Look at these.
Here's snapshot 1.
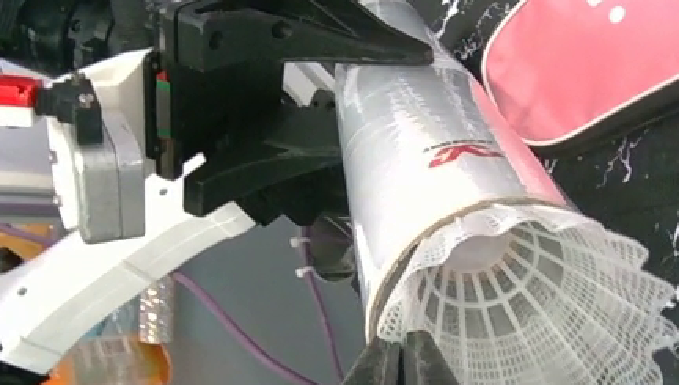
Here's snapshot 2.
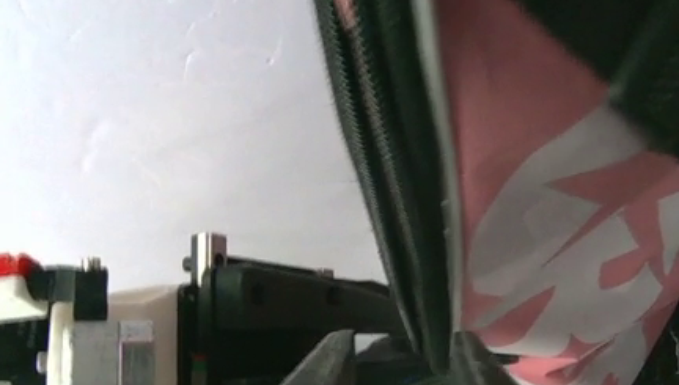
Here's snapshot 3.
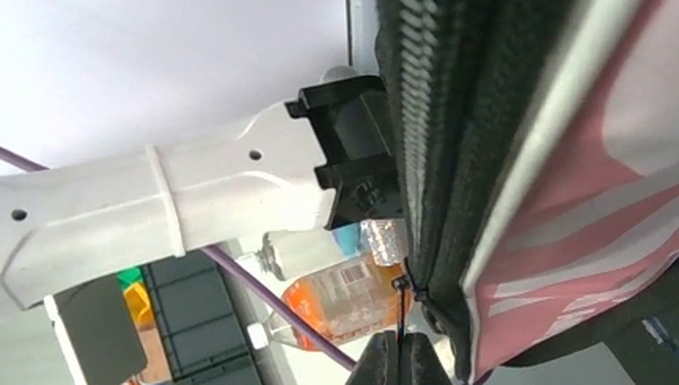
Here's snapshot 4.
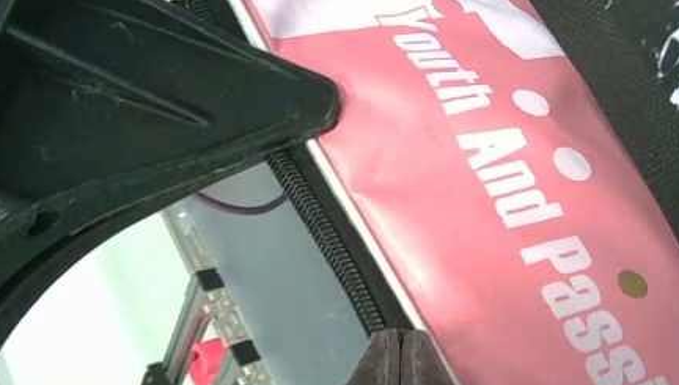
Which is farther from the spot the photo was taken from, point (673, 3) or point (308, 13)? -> point (673, 3)
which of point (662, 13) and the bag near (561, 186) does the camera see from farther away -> point (662, 13)
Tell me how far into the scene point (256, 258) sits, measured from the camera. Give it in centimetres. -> 78.3
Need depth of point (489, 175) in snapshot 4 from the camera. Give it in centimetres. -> 18.3
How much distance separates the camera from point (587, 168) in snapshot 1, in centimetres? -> 42.9
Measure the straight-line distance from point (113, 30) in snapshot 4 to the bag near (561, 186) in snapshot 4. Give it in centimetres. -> 12.4
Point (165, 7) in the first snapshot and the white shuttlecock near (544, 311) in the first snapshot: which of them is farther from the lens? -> point (165, 7) in the first snapshot
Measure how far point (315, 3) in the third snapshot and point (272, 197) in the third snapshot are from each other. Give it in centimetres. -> 38.6
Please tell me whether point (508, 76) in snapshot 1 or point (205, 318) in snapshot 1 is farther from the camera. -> point (205, 318) in snapshot 1
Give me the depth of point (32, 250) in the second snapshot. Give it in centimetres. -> 74.8
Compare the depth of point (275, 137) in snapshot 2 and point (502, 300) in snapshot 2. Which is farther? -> point (275, 137) in snapshot 2
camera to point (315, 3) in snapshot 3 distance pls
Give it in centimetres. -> 72.1
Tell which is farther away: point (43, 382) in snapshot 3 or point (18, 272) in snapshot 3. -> point (43, 382) in snapshot 3
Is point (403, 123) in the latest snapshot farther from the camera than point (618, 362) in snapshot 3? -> no
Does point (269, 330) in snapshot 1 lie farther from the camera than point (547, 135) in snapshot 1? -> yes
